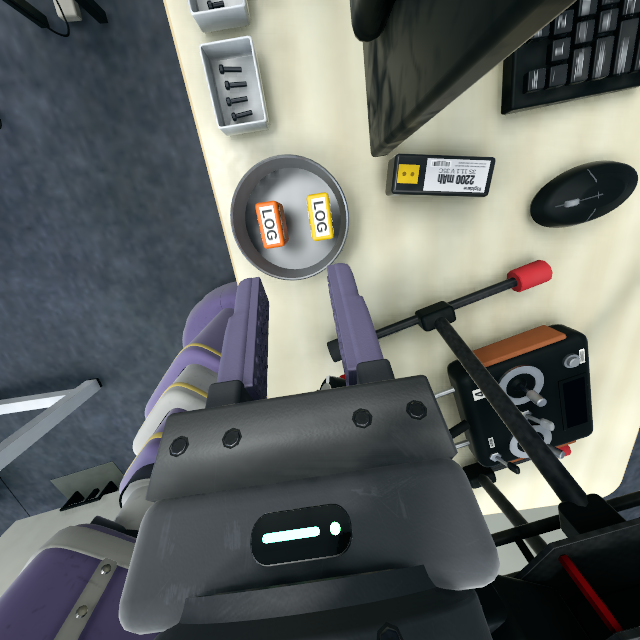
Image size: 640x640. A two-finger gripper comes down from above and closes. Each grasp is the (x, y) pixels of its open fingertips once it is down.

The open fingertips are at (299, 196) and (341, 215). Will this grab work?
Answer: Yes

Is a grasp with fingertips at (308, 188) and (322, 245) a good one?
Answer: Yes

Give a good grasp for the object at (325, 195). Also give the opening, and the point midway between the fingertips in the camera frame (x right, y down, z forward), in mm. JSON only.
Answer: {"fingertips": [[298, 220], [339, 215]], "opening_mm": 42, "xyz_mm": [-1, -102, 272]}

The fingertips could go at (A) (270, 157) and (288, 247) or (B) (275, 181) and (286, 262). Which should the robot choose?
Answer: B

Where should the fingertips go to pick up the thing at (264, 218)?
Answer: [[253, 227], [295, 221]]

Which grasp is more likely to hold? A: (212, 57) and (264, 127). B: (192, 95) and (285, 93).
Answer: B

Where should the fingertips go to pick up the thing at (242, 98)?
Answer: [[203, 99], [275, 87]]

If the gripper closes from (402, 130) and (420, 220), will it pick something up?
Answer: Yes

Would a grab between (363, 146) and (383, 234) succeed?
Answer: No

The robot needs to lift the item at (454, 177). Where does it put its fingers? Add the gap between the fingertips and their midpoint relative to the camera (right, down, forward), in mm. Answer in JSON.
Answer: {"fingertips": [[429, 207], [438, 147]], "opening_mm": 57, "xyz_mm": [120, -149, 288]}

